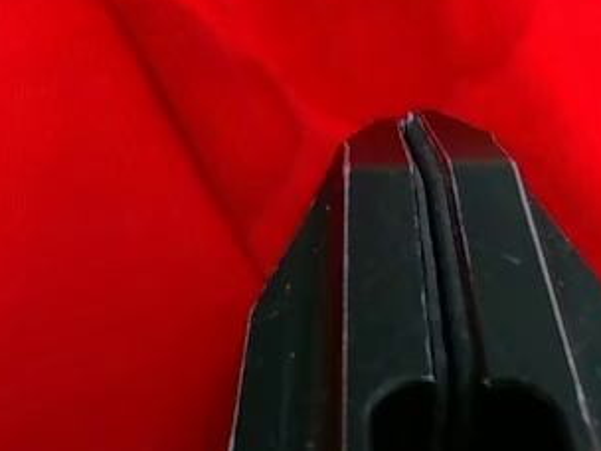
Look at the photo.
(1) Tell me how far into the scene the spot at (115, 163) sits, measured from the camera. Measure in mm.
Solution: 106 millimeters
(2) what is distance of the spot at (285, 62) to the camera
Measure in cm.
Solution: 10.5 centimeters
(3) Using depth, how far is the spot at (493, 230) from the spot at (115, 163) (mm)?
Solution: 58 millimeters
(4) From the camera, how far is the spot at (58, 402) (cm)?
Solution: 9.2 centimeters
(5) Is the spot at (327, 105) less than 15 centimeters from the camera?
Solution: yes
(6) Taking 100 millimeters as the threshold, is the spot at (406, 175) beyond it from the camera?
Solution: no
